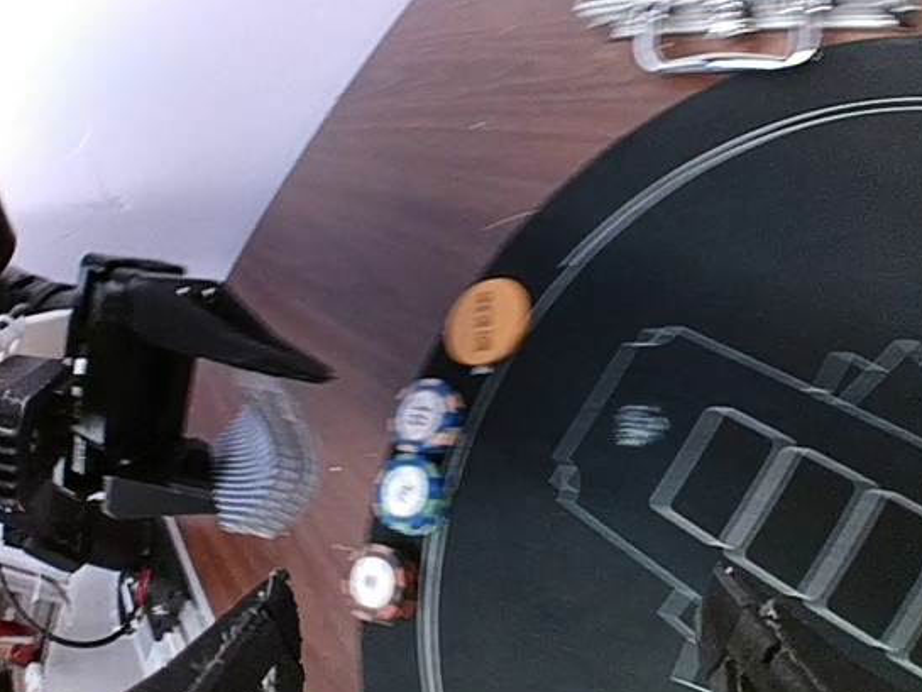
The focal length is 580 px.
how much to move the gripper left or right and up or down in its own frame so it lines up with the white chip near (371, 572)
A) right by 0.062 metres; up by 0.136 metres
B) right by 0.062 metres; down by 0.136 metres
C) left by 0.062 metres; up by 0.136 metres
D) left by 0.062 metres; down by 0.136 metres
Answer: D)
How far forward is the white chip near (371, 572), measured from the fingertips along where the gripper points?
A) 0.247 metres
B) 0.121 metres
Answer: B)
